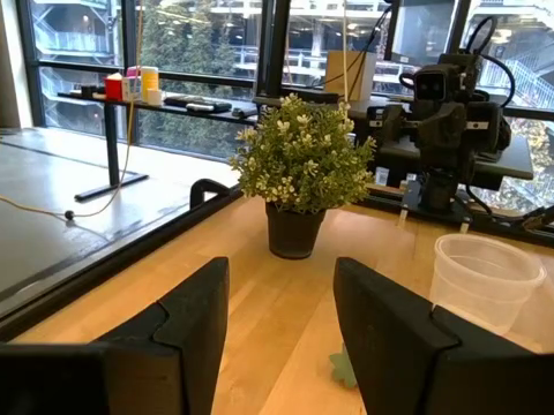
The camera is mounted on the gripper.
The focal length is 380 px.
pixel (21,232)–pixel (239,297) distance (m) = 2.35
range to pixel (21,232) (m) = 2.20
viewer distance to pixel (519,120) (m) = 2.56
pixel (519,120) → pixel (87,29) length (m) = 4.17
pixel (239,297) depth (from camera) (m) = 0.44
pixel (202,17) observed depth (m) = 3.45
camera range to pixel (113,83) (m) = 2.34
